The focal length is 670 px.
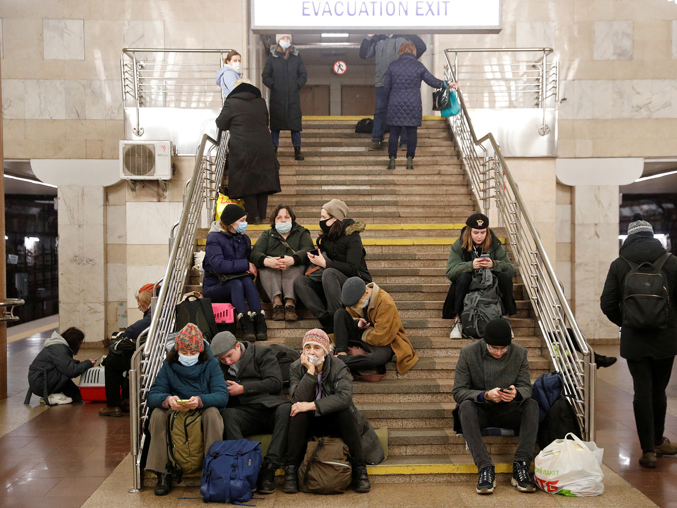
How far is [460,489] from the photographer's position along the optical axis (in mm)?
4975

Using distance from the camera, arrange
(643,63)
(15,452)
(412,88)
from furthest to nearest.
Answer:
(643,63)
(412,88)
(15,452)

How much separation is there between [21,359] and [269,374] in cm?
719

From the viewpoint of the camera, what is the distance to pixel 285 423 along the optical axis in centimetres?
513

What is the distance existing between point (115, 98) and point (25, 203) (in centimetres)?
783

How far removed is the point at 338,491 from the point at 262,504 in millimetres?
562

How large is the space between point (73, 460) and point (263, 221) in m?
3.91

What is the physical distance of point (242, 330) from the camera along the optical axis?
654 cm

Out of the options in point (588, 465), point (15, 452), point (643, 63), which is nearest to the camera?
point (588, 465)

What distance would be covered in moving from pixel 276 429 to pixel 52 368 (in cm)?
376

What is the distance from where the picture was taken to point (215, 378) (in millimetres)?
5191

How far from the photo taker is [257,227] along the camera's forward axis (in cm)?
830

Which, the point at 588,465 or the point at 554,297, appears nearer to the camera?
the point at 588,465

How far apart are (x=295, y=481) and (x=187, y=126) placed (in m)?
7.17

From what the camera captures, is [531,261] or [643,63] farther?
[643,63]

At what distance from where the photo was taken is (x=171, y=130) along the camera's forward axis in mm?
10757

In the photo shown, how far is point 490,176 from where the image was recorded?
10.1 m

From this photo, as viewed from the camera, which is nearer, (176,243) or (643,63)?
(176,243)

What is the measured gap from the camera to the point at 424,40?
43.8 feet

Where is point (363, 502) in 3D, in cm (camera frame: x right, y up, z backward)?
(18, -176, -475)

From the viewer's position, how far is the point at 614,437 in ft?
20.3

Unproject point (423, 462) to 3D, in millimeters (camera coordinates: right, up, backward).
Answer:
(673, -1640, -5282)

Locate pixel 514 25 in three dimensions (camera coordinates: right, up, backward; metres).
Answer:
(3.17, 4.11, -12.03)
